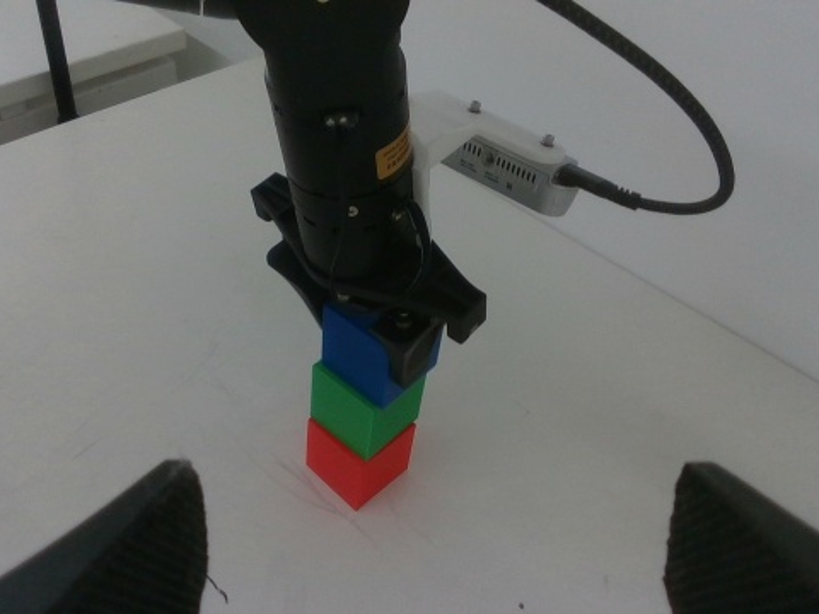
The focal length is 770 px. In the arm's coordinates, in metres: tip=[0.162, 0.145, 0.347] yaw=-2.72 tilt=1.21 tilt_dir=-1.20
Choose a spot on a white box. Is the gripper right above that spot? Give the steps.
White box: at (512, 167)
Going straight down, the gripper lands: below the picture
Error right in the picture: about 0.059 m
Error up in the picture: about 0.258 m
Picture right, in the arm's axes = (cos(yaw), sin(yaw)) = (cos(-2.72), sin(-2.72)) = (-0.912, -0.409)
Picture up, in the arm's axes = (-sin(yaw), cos(yaw)) = (0.409, -0.912)
Move = error right * picture right + error up * picture up = 0.059 * (-0.912, -0.409) + 0.258 * (0.409, -0.912) = (0.052, -0.259) m
Goal = tip + move = (0.162, 0.145) + (0.052, -0.259) = (0.214, -0.114) m
Length of the move = sqrt(0.052^2 + (-0.259)^2) = 0.264 m
Lined up (within 0.02 m)? 0.264 >= 0.02, so no
